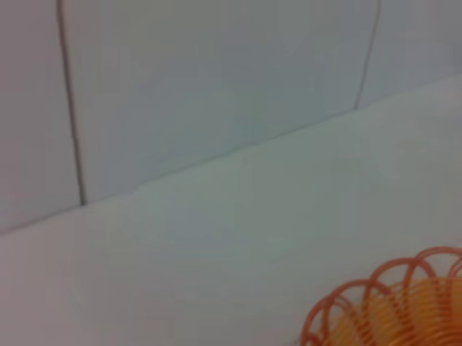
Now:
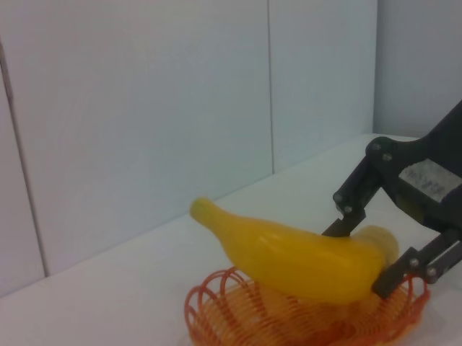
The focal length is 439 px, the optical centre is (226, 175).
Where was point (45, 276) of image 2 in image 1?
[81, 204]
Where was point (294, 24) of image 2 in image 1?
out of view
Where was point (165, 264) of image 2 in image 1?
[226, 213]
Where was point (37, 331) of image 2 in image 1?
[67, 282]
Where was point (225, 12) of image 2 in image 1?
out of view
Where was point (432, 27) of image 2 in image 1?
out of view
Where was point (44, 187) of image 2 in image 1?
[89, 97]
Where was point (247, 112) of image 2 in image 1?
[345, 28]
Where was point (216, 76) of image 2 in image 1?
out of view
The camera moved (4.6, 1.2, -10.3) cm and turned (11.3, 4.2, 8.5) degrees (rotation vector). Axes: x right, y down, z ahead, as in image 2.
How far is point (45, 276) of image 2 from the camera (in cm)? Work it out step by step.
Match in image 1: (81, 204)
Lens distortion: small
With the camera's turn undone = (81, 204) rotated by (-11.3, -4.2, -8.5) degrees = (51, 321)
Parallax in y = 321 - 276 = 45 px
Pixels from centre = 321 - 175 = 146 px
Depth = (focal length · move down - pixels from centre · move ahead) / parallax = (439 · 1.2 - 146 · (-10.3)) / 45 = (526.8 - (-1503.8)) / 45 = 2030.6 / 45 = 45.1 cm
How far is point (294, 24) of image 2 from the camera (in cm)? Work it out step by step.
Match in image 1: out of view, so can't triangulate
Estimated depth ≈ 67.9 cm
